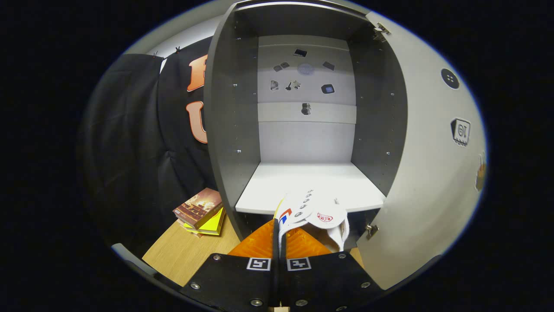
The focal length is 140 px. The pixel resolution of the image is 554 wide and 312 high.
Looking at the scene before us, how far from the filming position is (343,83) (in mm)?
395

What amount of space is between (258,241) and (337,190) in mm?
275

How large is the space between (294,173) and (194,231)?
0.483m

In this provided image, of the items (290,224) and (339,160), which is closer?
(290,224)

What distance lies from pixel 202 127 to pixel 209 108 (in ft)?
1.976

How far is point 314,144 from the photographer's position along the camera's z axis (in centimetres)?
48.6

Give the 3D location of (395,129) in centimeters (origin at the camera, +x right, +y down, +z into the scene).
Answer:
(25.3, -8.1, 23.0)

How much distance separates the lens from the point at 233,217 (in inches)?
10.29

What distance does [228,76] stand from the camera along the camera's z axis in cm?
21.2

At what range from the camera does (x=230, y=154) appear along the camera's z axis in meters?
0.259

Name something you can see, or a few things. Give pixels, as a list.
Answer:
- shoe (313, 210)

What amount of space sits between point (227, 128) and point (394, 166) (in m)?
0.360

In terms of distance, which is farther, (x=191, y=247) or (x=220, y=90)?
(x=191, y=247)

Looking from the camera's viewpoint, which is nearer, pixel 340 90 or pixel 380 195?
pixel 380 195

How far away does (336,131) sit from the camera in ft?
1.517

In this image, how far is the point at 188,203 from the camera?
0.499 metres

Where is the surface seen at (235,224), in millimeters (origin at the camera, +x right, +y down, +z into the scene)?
(-99, 157, 270)

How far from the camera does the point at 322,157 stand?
0.505 meters
